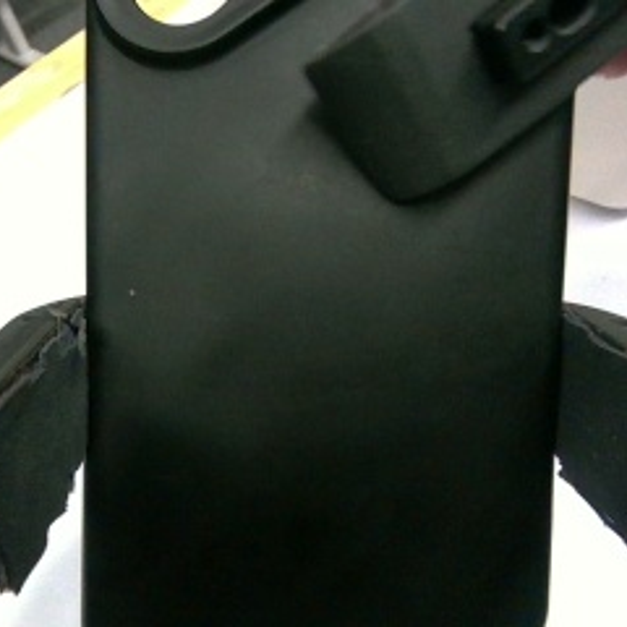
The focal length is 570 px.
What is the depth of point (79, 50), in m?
0.49
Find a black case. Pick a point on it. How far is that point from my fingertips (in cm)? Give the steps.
Where the fingertips would meet: pixel (312, 351), depth ≈ 11.4 cm
Black case: pixel (322, 330), depth ≈ 8.4 cm
Forward = object depth − fingertip depth = 8.4 − 11.4 = -3.0 cm
Right of the fingertips ≈ -0.1 cm
Down from the fingertips ≈ -0.5 cm
Total distance = √(forward² + right² + down²) = √((-3.0)² + (-0.1)² + (-0.5)²) = 3.0 cm
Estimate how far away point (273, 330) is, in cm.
8.4
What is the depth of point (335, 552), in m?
0.09
